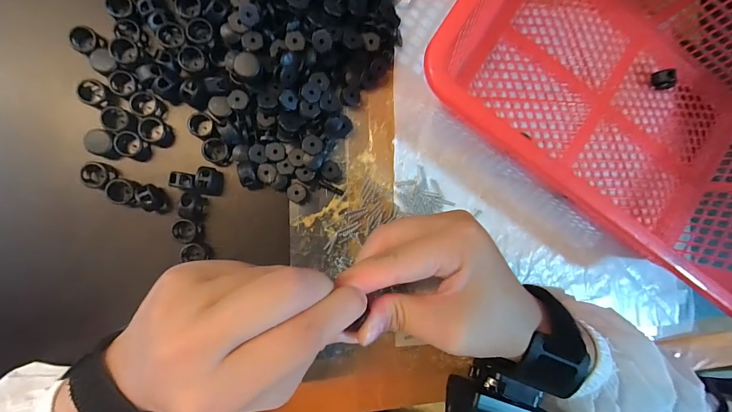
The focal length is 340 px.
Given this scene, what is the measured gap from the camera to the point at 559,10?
278 millimetres

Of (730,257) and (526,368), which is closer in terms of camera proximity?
(526,368)

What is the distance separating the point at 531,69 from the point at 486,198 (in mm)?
112

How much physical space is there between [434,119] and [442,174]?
44mm

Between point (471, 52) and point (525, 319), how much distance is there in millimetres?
200

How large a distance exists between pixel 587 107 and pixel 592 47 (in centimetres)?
5.2

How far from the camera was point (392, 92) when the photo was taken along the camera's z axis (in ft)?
0.838

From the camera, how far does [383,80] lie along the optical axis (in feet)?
0.831

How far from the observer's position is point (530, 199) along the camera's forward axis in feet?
0.912

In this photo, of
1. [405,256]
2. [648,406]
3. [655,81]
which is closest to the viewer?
[405,256]

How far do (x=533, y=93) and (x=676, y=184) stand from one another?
153mm

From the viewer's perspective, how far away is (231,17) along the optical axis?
0.217 m

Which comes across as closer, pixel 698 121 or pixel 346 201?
pixel 346 201

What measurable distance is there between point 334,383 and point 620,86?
1.115ft

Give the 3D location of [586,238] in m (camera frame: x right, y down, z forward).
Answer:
(0.189, 0.028, 0.288)

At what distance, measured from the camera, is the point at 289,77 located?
22.0 centimetres

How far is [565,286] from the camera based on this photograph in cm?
28.6

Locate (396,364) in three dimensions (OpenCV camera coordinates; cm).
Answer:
(2.4, 12.1, 25.6)

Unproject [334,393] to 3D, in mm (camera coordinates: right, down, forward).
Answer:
(-24, 142, 255)

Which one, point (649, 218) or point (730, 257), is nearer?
point (730, 257)

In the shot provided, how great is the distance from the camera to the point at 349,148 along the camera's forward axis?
25.2 cm

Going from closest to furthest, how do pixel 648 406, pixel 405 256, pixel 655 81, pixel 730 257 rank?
pixel 405 256 → pixel 648 406 → pixel 730 257 → pixel 655 81

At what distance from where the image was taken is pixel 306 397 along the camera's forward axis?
9.87 inches
